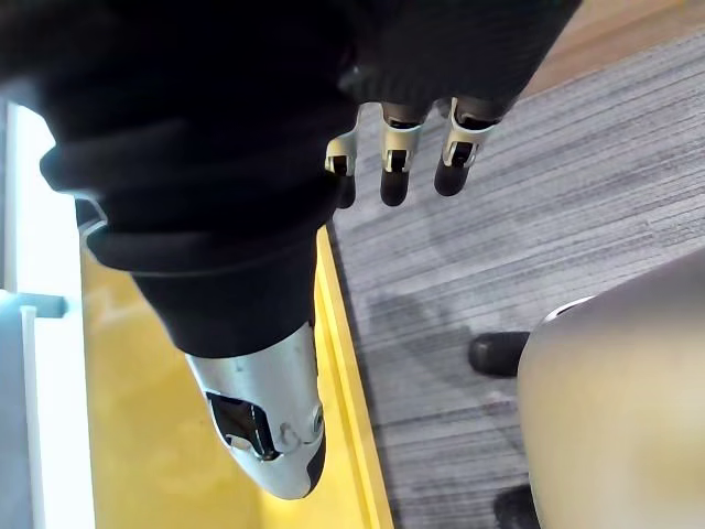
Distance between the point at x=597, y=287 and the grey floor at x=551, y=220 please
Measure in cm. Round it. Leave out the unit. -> 13
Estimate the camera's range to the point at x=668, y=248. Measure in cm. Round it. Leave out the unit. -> 51
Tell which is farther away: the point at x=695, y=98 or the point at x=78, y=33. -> point at x=695, y=98
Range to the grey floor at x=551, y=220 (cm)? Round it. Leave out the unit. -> 57
